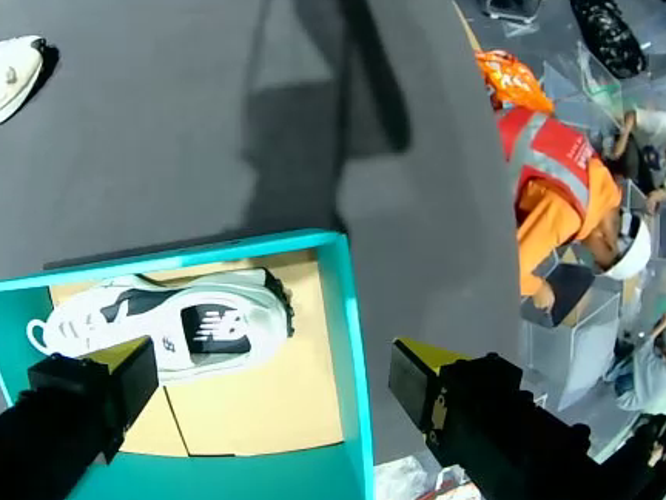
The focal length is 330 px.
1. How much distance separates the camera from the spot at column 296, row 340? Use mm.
367 mm
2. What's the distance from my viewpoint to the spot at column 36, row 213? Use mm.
301 mm
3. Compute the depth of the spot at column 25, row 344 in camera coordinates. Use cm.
24.4 cm
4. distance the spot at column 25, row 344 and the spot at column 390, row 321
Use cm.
45.1 cm
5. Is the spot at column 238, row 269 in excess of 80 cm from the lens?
no
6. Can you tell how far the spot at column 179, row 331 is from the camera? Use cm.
25.0 cm
